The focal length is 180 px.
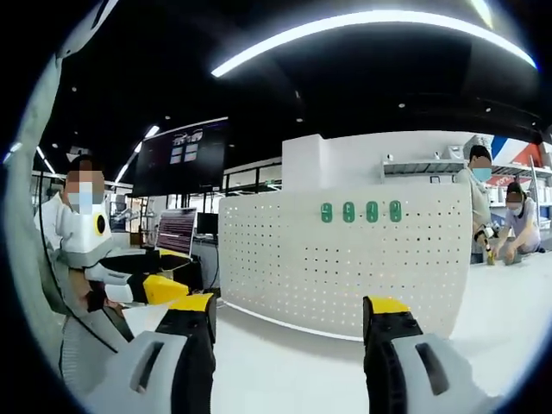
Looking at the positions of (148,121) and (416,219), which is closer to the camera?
(416,219)

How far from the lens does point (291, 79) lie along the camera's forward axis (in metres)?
1.973

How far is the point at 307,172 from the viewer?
294.3 centimetres

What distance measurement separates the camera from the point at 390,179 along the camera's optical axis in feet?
8.076

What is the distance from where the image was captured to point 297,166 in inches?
119.82

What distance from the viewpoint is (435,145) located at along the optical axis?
2030mm

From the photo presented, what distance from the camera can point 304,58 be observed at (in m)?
1.593

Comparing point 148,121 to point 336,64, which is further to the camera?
point 148,121

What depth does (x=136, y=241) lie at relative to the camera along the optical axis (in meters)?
3.298

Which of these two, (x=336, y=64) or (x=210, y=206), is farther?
(x=210, y=206)

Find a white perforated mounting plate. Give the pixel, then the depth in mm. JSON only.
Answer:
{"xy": [345, 259], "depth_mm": 379}

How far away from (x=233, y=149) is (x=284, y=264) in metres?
3.845

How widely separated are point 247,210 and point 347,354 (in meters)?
0.462

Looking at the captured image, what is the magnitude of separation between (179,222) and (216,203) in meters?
4.481

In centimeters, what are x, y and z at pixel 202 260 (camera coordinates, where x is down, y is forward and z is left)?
(69.8, 242.9, 122.7)

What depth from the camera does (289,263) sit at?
44.8 cm

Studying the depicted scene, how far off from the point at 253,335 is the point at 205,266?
91.17 inches

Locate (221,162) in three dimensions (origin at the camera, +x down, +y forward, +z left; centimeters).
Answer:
(-20.8, 70.9, 26.9)
